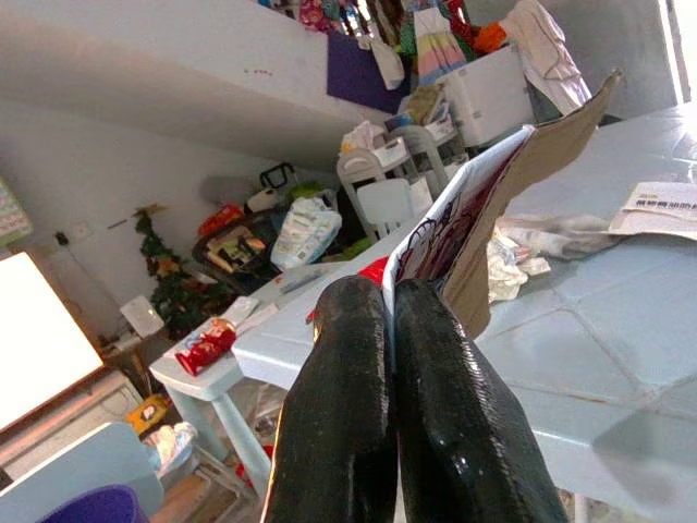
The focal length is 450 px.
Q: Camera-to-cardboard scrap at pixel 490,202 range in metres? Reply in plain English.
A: Estimated at 0.130 meters.
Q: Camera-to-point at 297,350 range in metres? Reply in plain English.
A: Estimated at 0.461 meters.
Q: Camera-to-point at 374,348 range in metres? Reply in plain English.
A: Estimated at 0.070 meters.
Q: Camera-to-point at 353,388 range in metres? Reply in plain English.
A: Estimated at 0.063 meters.
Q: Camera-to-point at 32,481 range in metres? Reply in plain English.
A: Estimated at 0.748 meters.
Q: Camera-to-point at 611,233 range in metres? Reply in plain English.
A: Estimated at 0.397 meters.
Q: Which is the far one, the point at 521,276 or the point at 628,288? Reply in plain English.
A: The point at 521,276 is more distant.
